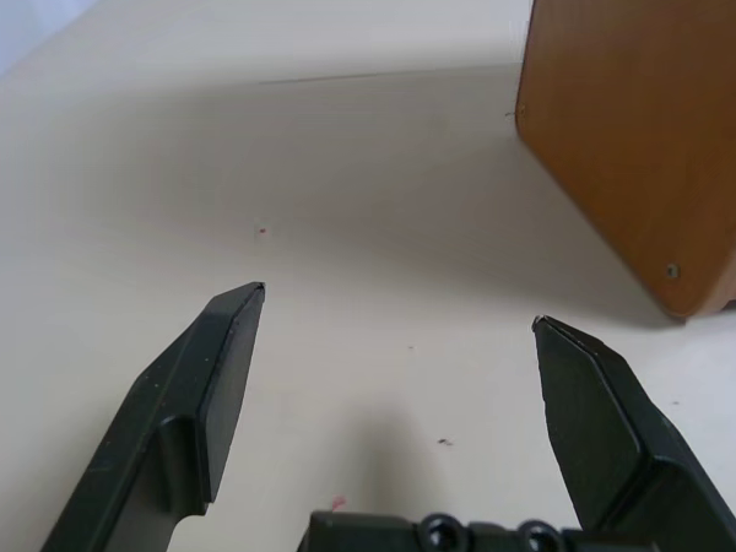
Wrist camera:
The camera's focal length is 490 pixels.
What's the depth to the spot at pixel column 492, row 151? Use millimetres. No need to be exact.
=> 257
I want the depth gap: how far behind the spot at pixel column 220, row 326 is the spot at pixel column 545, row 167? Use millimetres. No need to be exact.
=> 164
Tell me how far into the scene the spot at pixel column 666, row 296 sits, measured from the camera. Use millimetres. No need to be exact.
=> 172
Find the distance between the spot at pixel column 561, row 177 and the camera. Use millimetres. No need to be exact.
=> 231
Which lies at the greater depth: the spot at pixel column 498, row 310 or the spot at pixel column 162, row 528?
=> spot at pixel column 498, row 310
